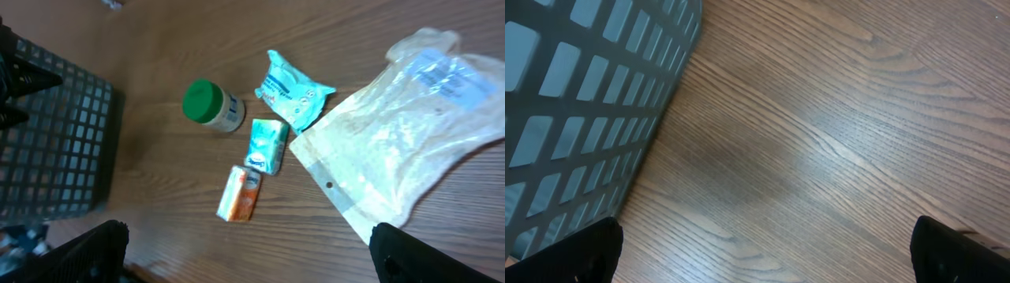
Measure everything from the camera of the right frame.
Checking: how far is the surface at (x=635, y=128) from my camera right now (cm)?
Roughly 22.4 centimeters.
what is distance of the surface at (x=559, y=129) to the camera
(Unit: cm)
The camera is 13.1 centimeters from the surface at (x=559, y=129).
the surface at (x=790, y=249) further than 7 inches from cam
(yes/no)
yes
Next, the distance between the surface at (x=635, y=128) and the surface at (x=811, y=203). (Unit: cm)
Best guess: 20.4 centimeters.
